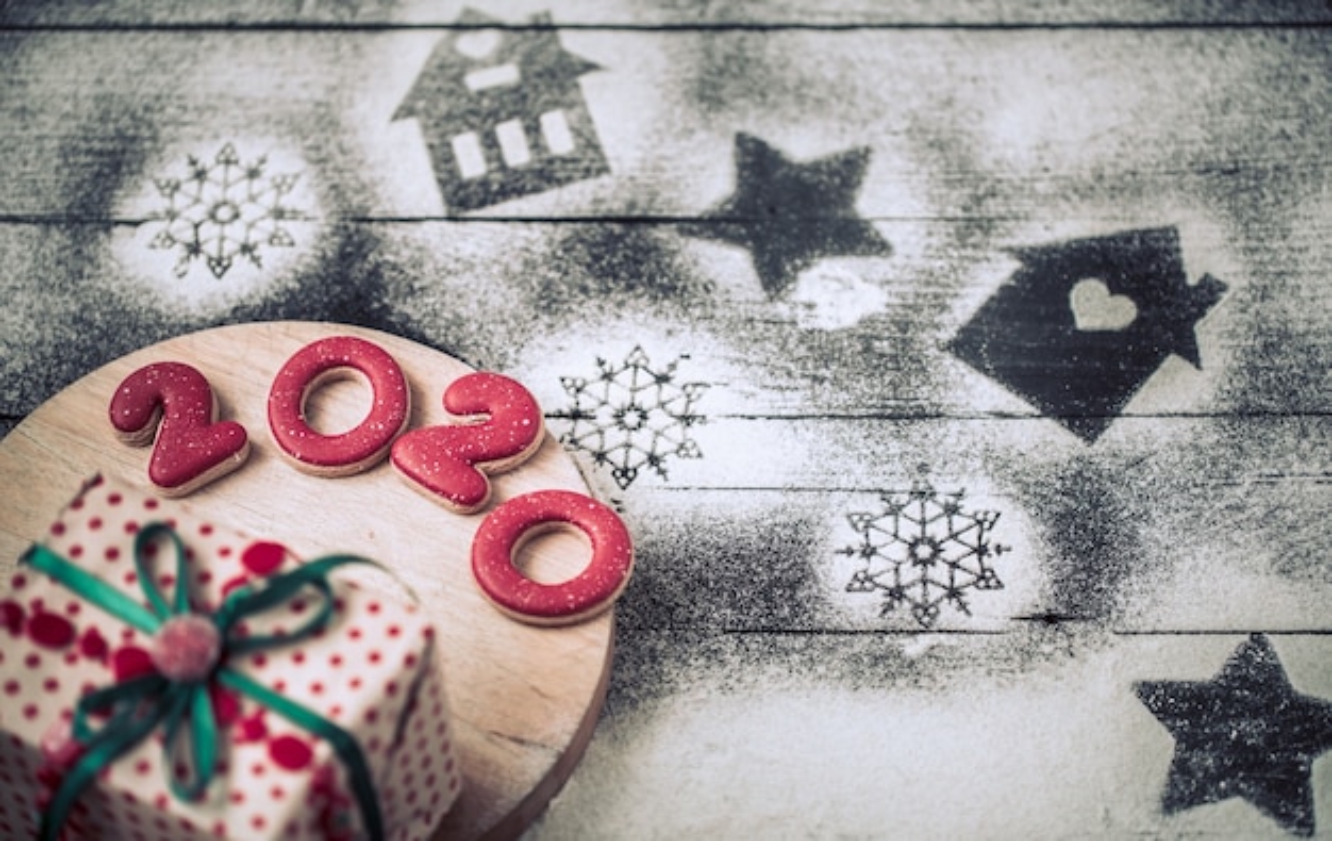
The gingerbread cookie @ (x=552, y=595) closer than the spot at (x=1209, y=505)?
Yes
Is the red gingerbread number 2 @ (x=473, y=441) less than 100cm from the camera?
Yes
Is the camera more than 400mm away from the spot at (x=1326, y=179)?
Yes
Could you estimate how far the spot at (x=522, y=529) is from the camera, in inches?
28.0in
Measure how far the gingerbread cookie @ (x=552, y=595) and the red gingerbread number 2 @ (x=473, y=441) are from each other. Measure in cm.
6.9cm
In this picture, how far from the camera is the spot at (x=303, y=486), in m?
0.720m
